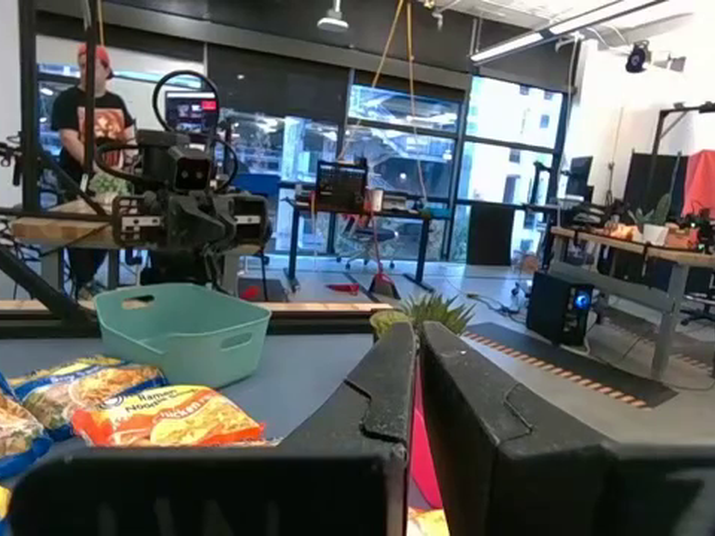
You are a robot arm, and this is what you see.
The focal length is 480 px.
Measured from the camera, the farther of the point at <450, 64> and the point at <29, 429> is the point at <450, 64>.
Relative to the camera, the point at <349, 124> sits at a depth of 14.6 ft.
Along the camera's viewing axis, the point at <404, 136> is 15.1 ft out.
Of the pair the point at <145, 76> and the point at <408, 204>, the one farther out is the point at <408, 204>.
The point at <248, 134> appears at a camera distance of 13.8 ft.
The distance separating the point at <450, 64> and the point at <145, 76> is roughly 8.8 ft.
